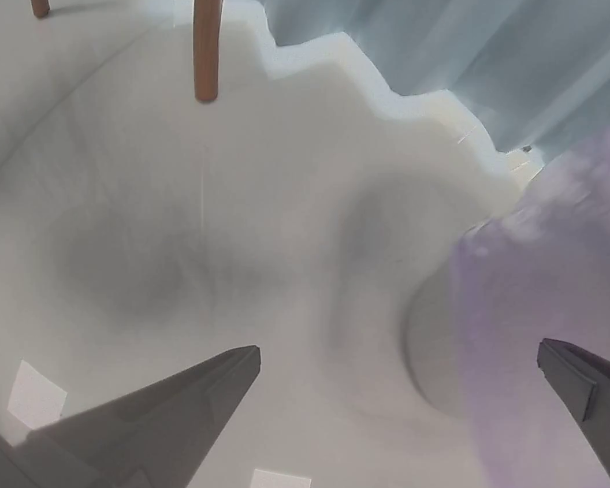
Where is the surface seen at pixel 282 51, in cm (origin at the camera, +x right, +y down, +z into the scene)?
(-4.7, -28.2, 40.2)

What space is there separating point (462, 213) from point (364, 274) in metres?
0.179

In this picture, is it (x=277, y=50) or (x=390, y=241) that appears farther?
(x=277, y=50)

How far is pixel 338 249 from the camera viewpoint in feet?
1.022

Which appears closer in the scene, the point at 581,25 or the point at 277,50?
the point at 581,25

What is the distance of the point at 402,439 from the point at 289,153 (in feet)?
1.045

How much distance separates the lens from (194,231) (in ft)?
0.939

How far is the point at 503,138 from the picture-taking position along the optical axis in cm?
39.4

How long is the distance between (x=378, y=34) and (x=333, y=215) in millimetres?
296

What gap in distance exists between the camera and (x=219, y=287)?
0.274 metres

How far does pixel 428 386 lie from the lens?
10.78 inches

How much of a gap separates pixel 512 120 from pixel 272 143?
36.7 centimetres

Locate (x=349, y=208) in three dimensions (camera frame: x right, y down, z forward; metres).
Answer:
(0.048, -0.039, 0.332)

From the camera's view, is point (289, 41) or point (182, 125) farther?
point (289, 41)

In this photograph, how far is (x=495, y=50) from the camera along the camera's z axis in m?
0.330

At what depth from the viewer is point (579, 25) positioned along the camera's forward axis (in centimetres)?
21.1

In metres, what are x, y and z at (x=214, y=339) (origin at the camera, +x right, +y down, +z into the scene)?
(-0.078, 0.080, 0.257)

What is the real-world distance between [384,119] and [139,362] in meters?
0.405

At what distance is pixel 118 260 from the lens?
0.843 feet

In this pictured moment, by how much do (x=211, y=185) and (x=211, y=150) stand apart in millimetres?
44

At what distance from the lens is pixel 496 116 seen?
1.275 ft
